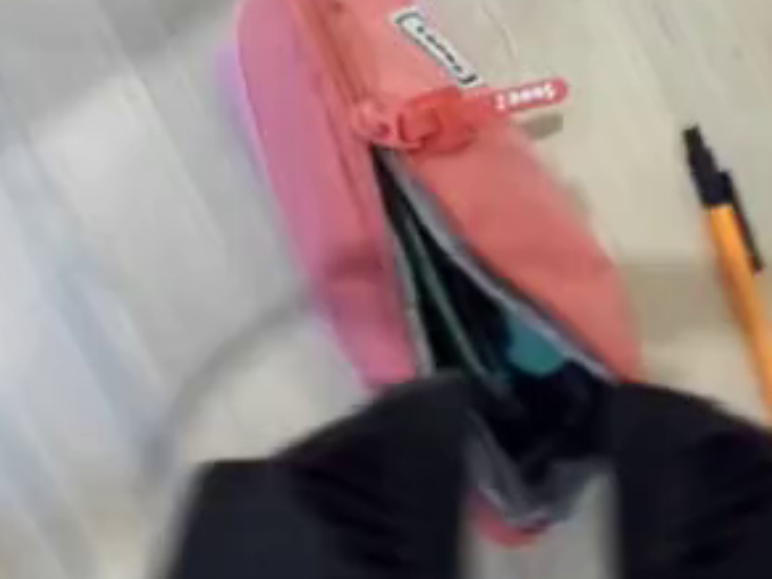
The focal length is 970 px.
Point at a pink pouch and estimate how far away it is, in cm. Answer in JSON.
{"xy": [342, 128], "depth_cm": 28.6}
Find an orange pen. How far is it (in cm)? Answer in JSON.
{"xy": [728, 228], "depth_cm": 38.7}
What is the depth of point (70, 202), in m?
0.37
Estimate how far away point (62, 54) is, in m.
0.36
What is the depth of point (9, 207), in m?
0.37
